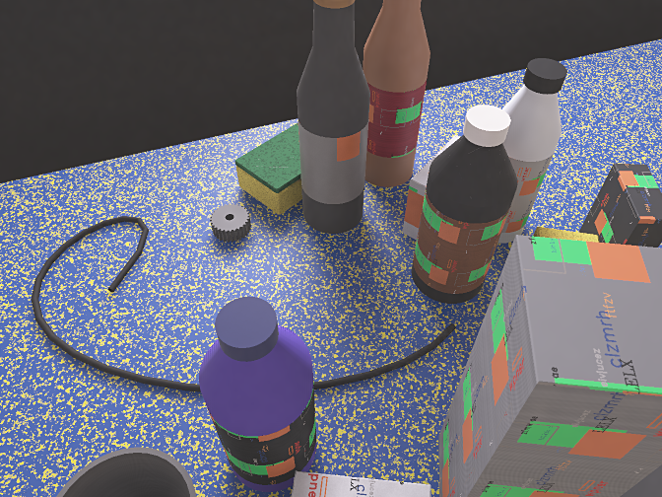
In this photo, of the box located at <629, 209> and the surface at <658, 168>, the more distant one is the surface at <658, 168>.
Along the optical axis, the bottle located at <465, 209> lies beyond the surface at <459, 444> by 74 mm.
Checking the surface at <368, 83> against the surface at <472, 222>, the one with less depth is the surface at <472, 222>.
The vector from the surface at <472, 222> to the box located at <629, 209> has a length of 146 mm.
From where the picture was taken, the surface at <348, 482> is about 342 mm away.
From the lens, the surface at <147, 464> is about 314 mm away.
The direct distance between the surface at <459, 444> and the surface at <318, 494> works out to 95 mm.
